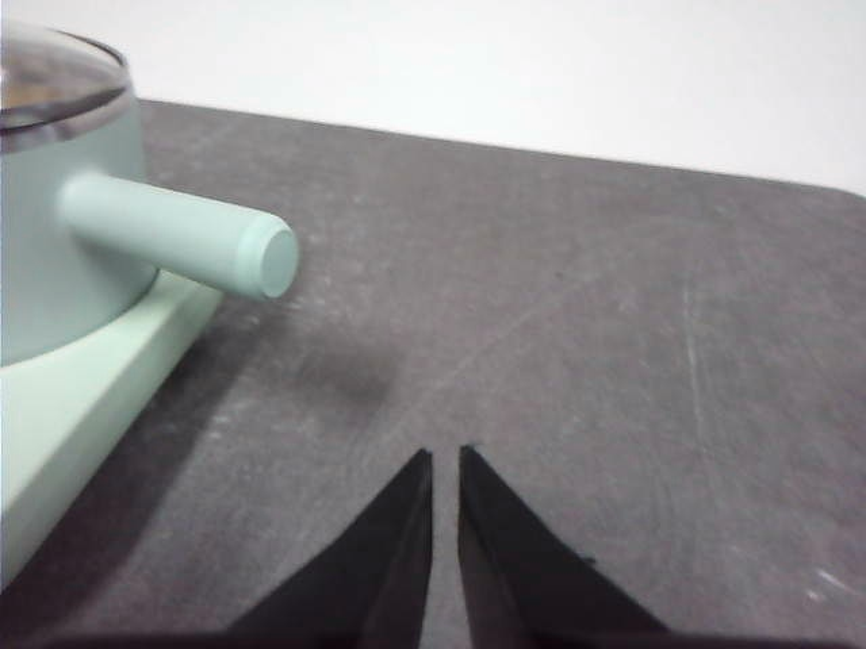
> Okay, and how long is the pot handle near [236, 249] in millimeters?
Around 86 mm, longest side.
> What's the minimum gripper opening that fits around the pot handle near [236, 249] in millimeters?
28 mm
> Please report the distance between the lens and the pot handle near [236, 249]. Measure in millimeters.
Around 204 mm.
